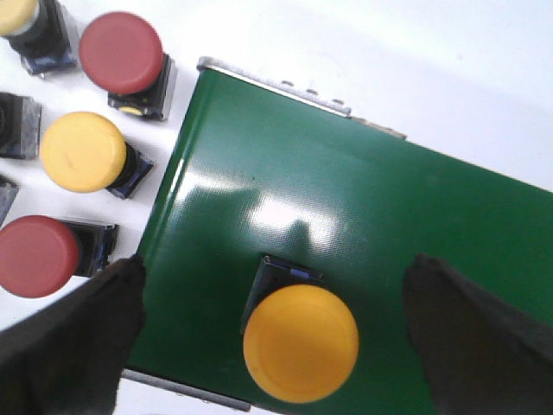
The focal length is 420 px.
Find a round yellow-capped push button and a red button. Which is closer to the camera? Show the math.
Round yellow-capped push button: at (300, 336), depth ≈ 16.2 cm
Red button: at (39, 246), depth ≈ 19.5 cm
Depths: 16.2 < 19.5
Closer to the camera: round yellow-capped push button
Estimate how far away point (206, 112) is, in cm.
21.0
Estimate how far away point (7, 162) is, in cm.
26.6
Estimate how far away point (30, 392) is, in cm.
6.5
